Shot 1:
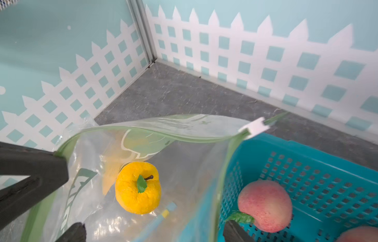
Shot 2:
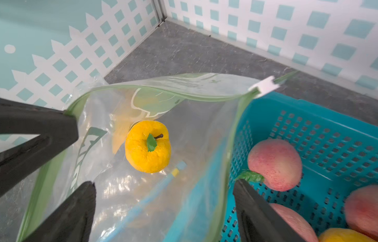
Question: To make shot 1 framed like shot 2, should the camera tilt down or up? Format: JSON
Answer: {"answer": "down"}

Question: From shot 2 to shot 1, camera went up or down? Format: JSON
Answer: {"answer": "up"}

